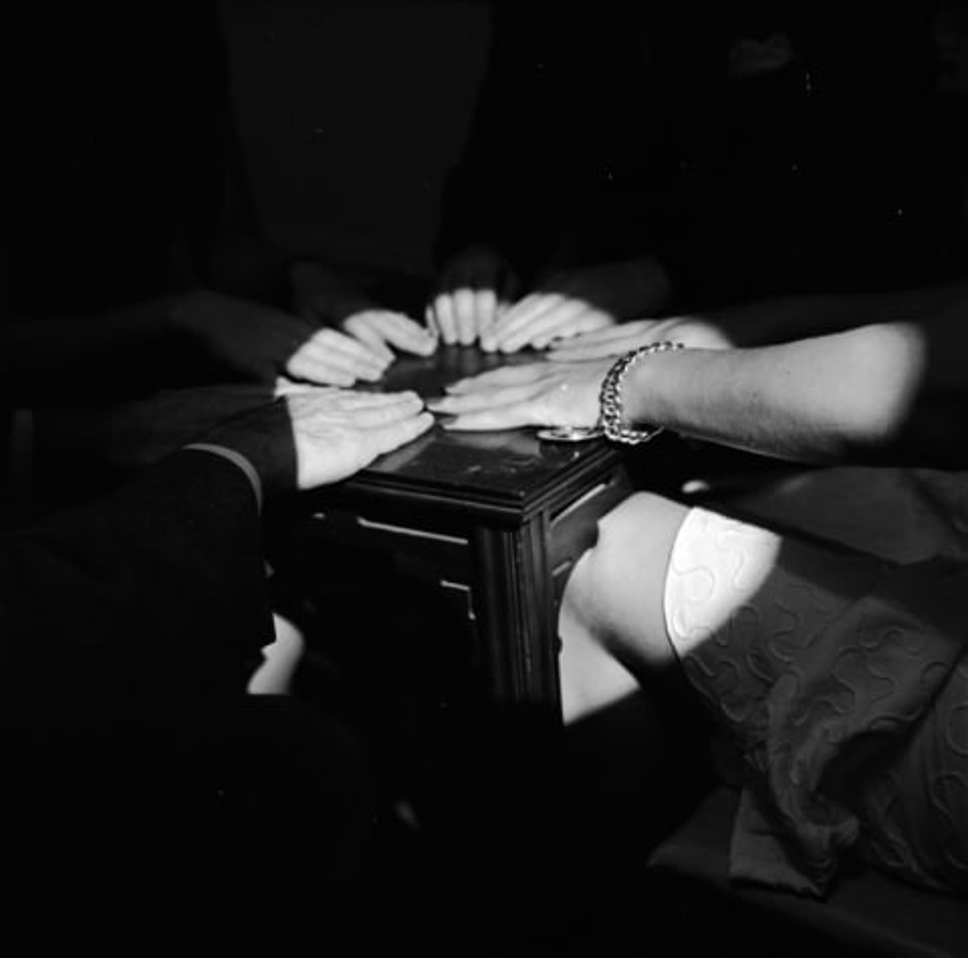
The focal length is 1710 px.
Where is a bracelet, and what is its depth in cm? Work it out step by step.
Position in the image: (614, 398)
Opposite edges: (614, 440), (642, 347)
Size in the image = √((642 − 614)² + (440 − 347)²) = 97 px
Actual size ≈ 7.0 cm
Depth = focal length × actual size / size in the image = 1710 × 7.0 / 97 = 123.4 cm
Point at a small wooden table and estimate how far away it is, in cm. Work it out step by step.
Position in the image: (480, 525)
Opposite edges: (392, 368), (557, 719)
Size in the image = √((557 − 392)² + (719 − 368)²) = 388 px
Actual size ≈ 27.1 cm
Depth = focal length × actual size / size in the image = 1710 × 27.1 / 388 = 119.4 cm
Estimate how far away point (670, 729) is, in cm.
131.0
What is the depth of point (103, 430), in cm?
134.6
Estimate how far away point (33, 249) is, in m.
1.648
